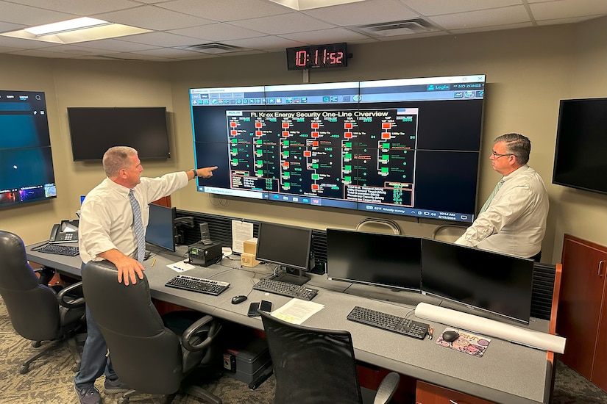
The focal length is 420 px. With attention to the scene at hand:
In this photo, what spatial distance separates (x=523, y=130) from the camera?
3557 millimetres

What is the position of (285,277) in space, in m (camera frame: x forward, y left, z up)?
(2.82, 0.12, -0.50)

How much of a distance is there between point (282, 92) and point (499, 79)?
216 centimetres

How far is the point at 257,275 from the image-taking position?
2922 mm

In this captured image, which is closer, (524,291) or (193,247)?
(524,291)

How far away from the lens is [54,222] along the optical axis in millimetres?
4969

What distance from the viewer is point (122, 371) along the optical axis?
227cm

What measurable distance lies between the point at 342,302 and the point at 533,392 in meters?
1.07

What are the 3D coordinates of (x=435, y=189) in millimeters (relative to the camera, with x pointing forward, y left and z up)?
(3924, -1230, 120)

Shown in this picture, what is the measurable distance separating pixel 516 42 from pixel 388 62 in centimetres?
111

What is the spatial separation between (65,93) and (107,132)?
0.61 metres

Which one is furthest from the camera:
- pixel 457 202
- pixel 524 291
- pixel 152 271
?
pixel 457 202

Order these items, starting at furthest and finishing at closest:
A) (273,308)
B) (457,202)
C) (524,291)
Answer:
(457,202) > (273,308) > (524,291)

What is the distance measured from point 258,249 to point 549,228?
2.37 meters

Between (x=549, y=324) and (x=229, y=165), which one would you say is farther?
(x=229, y=165)

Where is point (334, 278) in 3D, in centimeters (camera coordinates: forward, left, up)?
(264, -19, -48)

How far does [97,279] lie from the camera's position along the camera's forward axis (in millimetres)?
2082

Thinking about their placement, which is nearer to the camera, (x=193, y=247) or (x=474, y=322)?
(x=474, y=322)

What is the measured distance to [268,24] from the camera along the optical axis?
10.5ft

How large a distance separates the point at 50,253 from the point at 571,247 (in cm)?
402

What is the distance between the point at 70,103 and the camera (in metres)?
4.94

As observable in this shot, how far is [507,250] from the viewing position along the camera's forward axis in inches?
113

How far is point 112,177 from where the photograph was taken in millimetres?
2584
